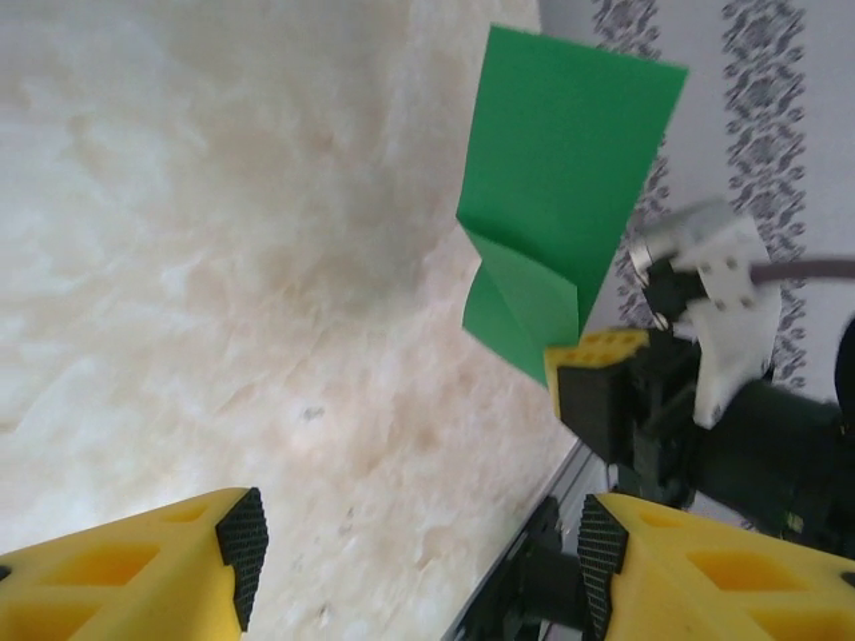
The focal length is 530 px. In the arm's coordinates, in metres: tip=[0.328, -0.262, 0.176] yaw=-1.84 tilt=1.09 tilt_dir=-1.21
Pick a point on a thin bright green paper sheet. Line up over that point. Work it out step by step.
Thin bright green paper sheet: at (571, 119)
Spot straight below the gripper: (34, 445)
Error right in the picture ≈ 0.151 m
Error up in the picture ≈ 0.143 m
Picture right, in the arm's axes = (cos(yaw), sin(yaw)) = (cos(-1.84), sin(-1.84)) = (-0.266, -0.964)
Picture up, in the arm's axes = (-sin(yaw), cos(yaw)) = (0.964, -0.266)
Move = error right × picture right + error up × picture up = 0.151 × (-0.266, -0.964) + 0.143 × (0.964, -0.266) = (0.098, -0.184) m
Goal = tip + move = (0.328, -0.262) + (0.098, -0.184) = (0.426, -0.446) m
Length of the move = √(0.098² + (-0.184)²) = 0.208 m
Already lined up (within 0.02 m)? 0.208 ≥ 0.02, so no
